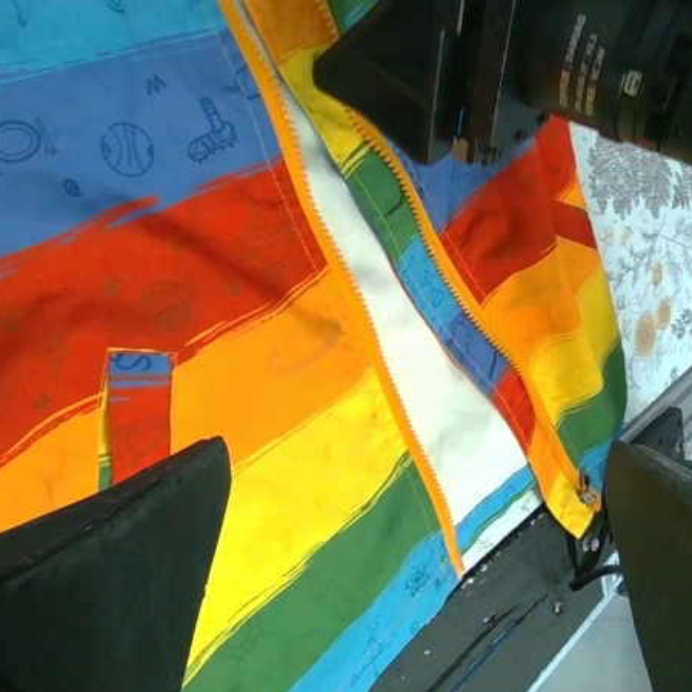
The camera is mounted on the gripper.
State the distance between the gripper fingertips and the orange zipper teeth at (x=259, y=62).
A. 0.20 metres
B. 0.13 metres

A

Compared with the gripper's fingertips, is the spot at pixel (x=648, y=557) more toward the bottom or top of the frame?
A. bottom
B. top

A

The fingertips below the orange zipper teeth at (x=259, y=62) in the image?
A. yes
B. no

A

